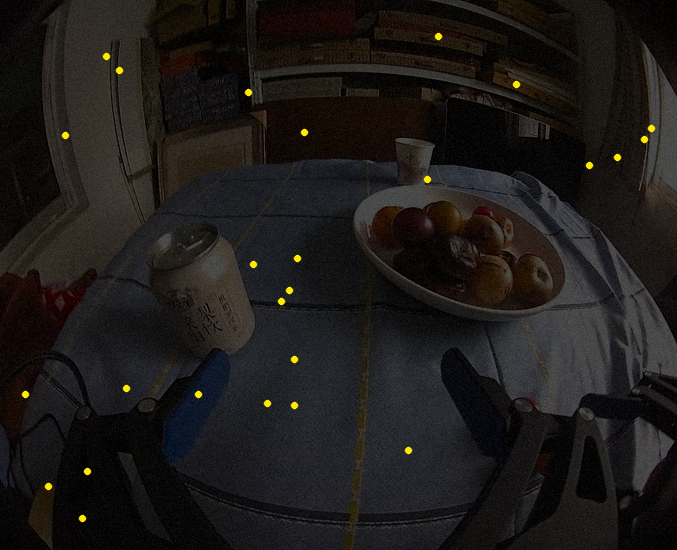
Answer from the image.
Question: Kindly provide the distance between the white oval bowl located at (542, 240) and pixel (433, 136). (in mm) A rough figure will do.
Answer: roughly 1049 millimeters

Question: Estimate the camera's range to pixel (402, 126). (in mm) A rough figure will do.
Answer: Its depth is about 1055 millimeters.

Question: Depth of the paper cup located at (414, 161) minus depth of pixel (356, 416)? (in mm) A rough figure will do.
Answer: Approximately 254 millimeters.

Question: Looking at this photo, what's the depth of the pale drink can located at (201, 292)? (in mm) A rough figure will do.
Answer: That's 141 millimeters.

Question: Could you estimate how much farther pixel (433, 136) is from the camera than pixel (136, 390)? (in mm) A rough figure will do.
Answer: That's about 910 millimeters.

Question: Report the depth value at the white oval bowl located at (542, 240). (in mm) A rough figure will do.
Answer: About 255 millimeters.

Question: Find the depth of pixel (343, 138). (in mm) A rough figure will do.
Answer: 1120 millimeters, roughly.

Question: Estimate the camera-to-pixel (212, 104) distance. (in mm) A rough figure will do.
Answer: 1062 millimeters or so.

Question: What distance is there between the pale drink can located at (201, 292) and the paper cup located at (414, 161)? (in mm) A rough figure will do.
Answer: Roughly 401 millimeters in a straight line.

